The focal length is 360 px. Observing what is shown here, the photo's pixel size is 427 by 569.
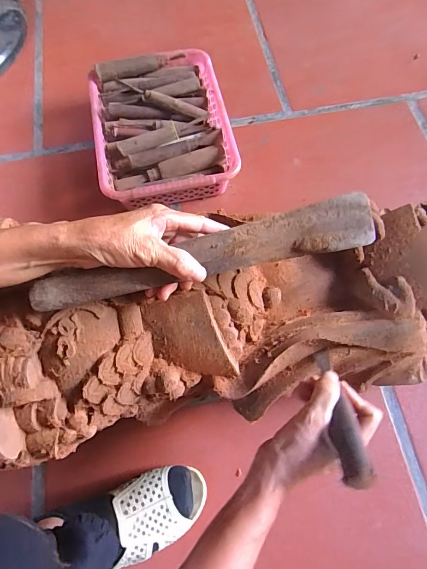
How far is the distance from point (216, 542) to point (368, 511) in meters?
0.29

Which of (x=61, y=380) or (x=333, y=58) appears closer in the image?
(x=61, y=380)

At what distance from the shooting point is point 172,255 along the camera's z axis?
0.32 m

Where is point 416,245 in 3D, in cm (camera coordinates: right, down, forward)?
(23.6, -4.5, 41.9)

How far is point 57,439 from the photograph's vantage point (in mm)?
380

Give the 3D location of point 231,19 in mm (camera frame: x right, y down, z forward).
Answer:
(43, -620, 843)

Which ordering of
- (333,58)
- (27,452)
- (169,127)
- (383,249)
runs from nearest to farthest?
(27,452), (383,249), (169,127), (333,58)

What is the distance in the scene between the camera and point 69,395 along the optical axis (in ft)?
1.23

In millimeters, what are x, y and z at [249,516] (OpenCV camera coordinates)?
(30, 196, 303)

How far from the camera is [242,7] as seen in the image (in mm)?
856

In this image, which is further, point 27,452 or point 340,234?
point 27,452

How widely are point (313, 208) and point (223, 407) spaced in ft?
1.08

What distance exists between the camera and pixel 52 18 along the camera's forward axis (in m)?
0.91

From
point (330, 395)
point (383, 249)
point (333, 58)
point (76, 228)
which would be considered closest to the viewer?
point (76, 228)

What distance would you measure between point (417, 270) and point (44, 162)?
700mm

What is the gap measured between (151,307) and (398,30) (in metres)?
0.88

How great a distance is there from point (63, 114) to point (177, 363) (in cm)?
63.9

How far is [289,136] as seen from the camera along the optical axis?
0.73 m

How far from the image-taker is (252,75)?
77.7 cm

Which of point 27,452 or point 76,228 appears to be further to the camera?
point 27,452

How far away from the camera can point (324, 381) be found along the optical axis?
35.6 cm

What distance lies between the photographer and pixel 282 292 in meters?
0.44

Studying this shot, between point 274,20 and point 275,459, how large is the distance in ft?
3.07
